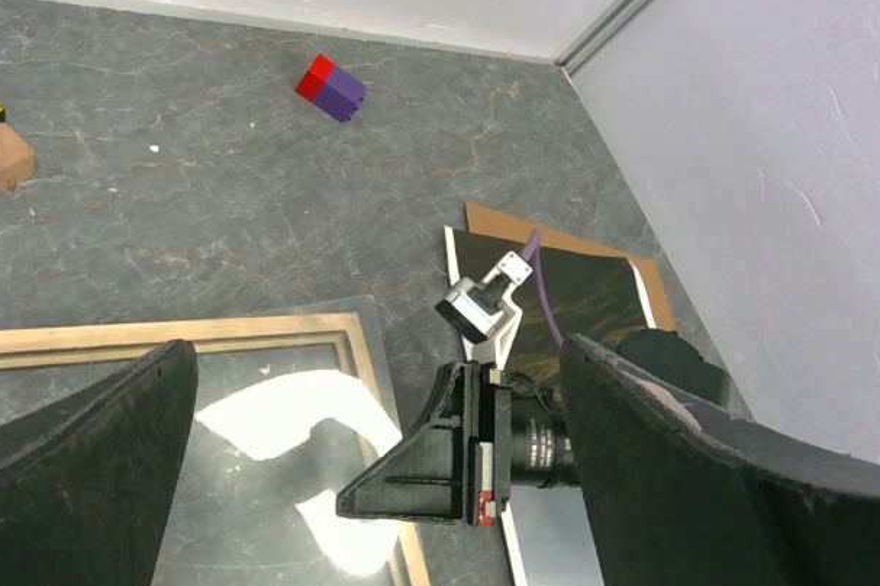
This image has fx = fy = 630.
Is the small wooden block at (0, 154) left or right of the robot hand?
Left
find the forward offset of the small wooden block at (0, 154) from the fingertips along the gripper's pointing direction
Approx. 9.6 inches
